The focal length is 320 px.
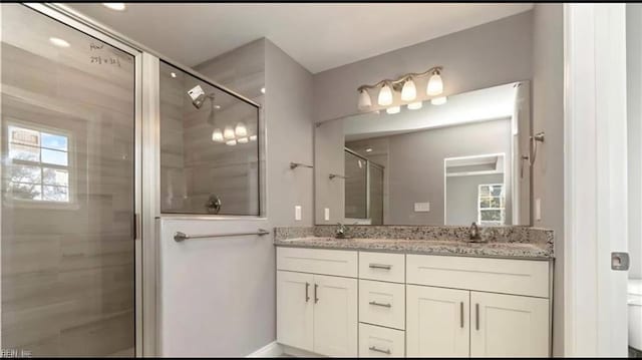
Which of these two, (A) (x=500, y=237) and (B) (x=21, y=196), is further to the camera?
(A) (x=500, y=237)

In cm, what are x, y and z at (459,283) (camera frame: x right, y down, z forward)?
(70, 52, 165)

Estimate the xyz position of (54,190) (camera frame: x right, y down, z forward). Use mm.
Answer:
(-1473, 55, 1794)

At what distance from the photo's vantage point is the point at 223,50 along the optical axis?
7.79 feet

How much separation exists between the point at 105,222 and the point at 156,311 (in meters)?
0.63

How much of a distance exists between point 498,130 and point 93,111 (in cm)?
251

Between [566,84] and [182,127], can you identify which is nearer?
[566,84]

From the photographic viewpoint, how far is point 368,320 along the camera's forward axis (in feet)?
6.14

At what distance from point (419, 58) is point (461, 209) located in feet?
3.65

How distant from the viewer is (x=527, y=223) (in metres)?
1.95

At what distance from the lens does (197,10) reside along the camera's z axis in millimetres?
1986

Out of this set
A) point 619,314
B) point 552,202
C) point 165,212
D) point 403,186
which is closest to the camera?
point 619,314

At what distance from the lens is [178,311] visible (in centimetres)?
163

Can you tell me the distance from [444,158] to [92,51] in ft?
7.47

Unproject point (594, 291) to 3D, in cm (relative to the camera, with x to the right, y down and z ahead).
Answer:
(95, 39, 113)

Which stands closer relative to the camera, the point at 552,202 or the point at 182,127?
the point at 552,202

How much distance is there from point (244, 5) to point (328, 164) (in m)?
1.32

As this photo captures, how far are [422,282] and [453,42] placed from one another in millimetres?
1608

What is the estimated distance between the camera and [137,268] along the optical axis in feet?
5.31

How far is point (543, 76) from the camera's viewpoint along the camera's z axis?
1.67m

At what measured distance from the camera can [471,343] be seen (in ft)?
5.25

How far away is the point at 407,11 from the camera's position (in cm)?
200

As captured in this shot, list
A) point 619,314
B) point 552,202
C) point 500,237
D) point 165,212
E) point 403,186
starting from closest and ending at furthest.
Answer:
1. point 619,314
2. point 552,202
3. point 165,212
4. point 500,237
5. point 403,186
